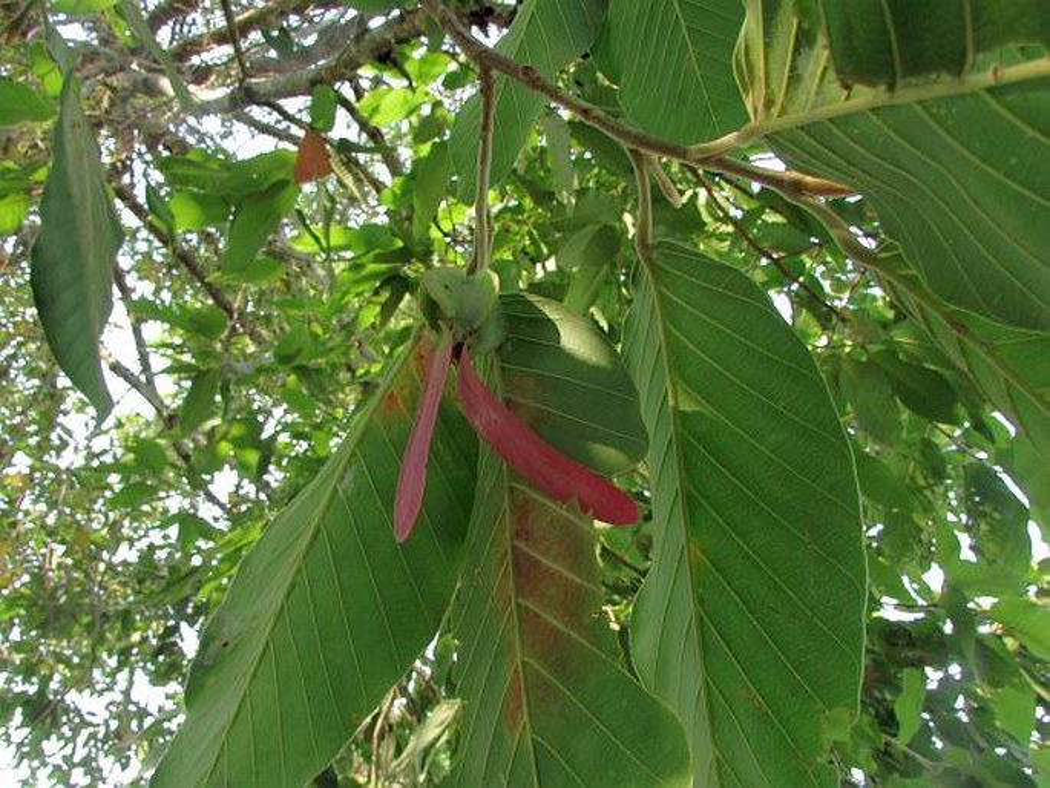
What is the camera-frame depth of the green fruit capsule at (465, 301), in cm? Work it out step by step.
Opposite edges: (423, 287), (498, 287)
Real size across the line of sight ≈ 4.4 cm
Size in the image = 498 − 423 = 75 px
Focal length ≈ 970 px
Distance from the camera = focal length × real size / size in the image = 970 × 4.4 / 75 = 56.9 cm
